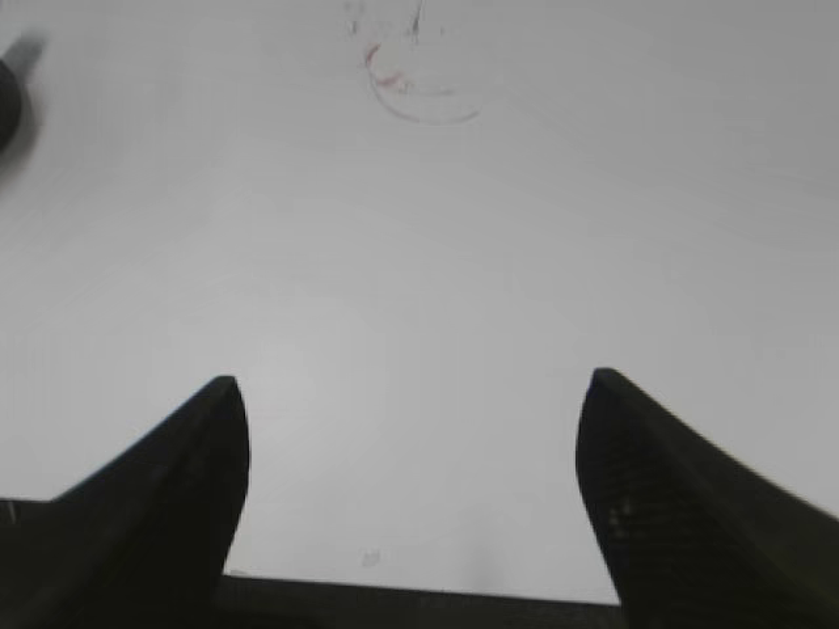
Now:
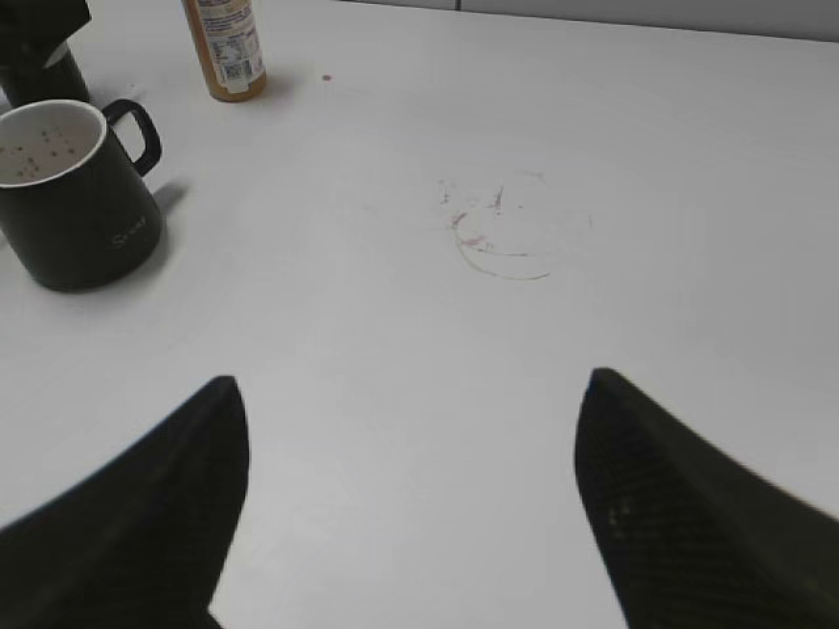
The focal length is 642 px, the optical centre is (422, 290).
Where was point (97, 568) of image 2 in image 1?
on the gripper
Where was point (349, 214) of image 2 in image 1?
[242, 58]
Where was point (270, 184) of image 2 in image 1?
[142, 27]
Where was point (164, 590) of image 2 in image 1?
on the gripper
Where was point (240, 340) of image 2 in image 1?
[136, 224]
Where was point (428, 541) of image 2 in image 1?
[366, 418]
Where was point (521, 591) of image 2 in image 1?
[463, 454]
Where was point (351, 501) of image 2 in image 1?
[283, 387]
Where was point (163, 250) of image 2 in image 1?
[27, 126]
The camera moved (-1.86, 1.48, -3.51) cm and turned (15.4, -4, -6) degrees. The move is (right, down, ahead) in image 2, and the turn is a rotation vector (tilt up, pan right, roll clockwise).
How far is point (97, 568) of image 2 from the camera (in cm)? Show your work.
Match in image 1: it moves with the camera, so can't triangulate
Estimated depth ≈ 6.6 cm
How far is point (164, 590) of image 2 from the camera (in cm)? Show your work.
Match in image 1: it moves with the camera, so can't triangulate
Estimated depth ≈ 8.4 cm
